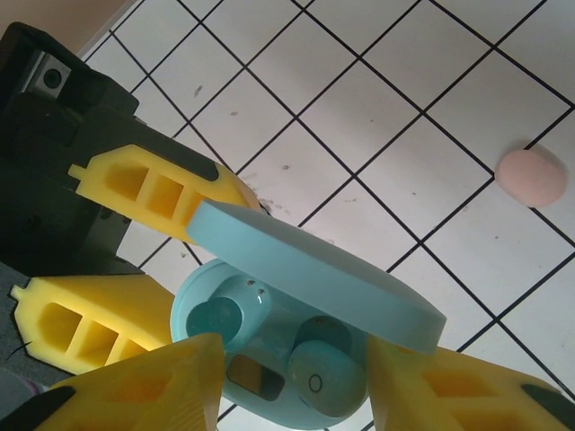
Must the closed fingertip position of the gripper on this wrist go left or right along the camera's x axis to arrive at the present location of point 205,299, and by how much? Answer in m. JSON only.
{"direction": "left", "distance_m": 0.025}

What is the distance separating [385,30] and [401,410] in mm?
435

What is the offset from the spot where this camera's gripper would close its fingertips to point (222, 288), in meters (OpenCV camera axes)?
(-0.020, -0.015, 0.006)

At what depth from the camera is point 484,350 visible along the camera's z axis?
0.34 m

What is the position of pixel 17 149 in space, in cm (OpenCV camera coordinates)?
(-7.6, -2.0, 9.9)

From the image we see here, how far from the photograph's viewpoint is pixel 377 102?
0.40 meters

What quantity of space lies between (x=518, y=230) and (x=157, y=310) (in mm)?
353

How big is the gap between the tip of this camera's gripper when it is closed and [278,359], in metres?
0.007

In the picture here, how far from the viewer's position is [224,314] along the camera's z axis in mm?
98

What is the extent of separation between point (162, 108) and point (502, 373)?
48.5 cm

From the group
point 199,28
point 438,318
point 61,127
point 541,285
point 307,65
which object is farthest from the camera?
point 199,28

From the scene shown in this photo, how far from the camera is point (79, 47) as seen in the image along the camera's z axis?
0.52m

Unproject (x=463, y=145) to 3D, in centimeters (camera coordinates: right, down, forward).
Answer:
(18.3, -7.6, 36.8)

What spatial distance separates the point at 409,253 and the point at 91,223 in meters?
0.31

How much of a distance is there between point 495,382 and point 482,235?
32.7 cm

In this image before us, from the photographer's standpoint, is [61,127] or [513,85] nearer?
[61,127]

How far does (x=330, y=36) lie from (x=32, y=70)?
0.38 metres

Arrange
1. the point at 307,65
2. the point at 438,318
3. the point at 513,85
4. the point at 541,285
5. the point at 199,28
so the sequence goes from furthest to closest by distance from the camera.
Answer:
1. the point at 199,28
2. the point at 307,65
3. the point at 513,85
4. the point at 541,285
5. the point at 438,318

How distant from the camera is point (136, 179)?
0.337ft

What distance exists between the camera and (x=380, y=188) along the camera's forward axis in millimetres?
383

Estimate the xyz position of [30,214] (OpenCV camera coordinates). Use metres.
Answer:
(-0.082, -0.002, 0.113)

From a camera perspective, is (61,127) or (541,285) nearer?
(61,127)

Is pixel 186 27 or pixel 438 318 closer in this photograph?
pixel 438 318

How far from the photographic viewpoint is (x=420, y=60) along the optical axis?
392 millimetres

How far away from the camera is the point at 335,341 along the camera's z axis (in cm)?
9.1

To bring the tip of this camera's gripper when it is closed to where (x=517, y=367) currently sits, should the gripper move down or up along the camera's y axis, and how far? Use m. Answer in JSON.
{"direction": "down", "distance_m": 0.104}

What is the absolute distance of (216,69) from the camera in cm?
45.5
